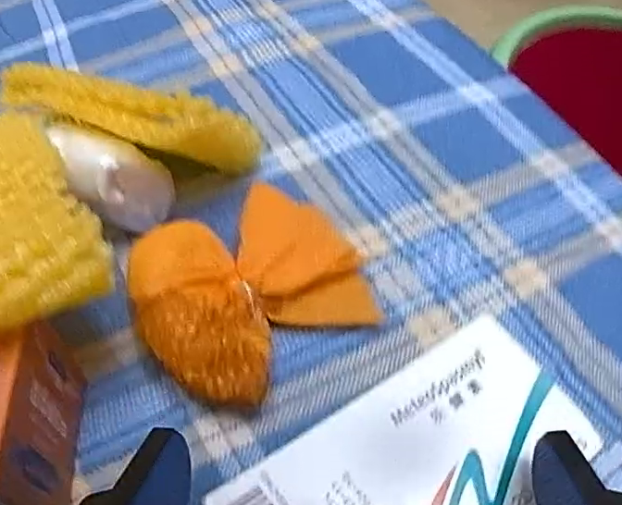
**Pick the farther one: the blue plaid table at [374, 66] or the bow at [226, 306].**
blue plaid table

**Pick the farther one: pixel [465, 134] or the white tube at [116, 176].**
pixel [465, 134]

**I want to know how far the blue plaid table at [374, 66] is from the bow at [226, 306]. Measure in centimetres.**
14.3

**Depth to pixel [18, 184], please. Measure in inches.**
5.0

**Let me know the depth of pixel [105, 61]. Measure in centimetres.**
24.8

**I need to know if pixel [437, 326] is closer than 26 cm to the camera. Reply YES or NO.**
YES.

